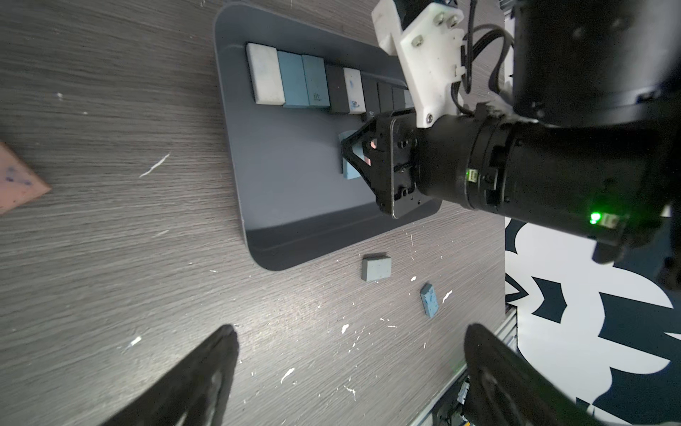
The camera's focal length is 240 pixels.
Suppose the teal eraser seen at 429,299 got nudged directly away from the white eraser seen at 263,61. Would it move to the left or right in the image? right
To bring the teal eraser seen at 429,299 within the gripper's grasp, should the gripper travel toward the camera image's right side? yes
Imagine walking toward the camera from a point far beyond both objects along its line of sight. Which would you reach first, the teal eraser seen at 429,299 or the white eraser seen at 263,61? the teal eraser
